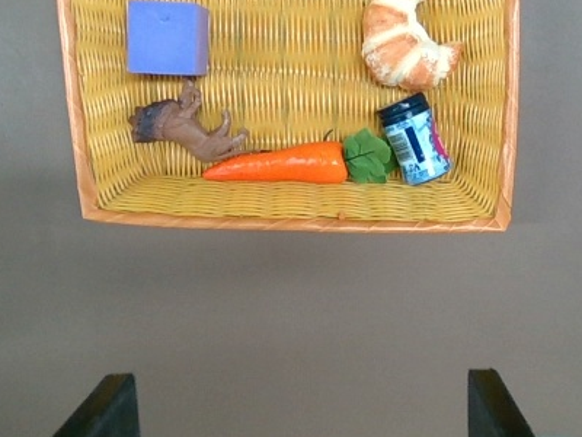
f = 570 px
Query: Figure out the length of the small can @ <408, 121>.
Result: Looks like 3.0in.
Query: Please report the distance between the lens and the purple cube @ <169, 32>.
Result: The camera is 19.1in from the purple cube @ <169, 32>.
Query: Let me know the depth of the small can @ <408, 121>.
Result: I'd say 20.1in.
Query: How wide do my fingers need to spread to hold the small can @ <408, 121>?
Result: Around 1.7in, I'd say.
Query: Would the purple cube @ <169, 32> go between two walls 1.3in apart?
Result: no
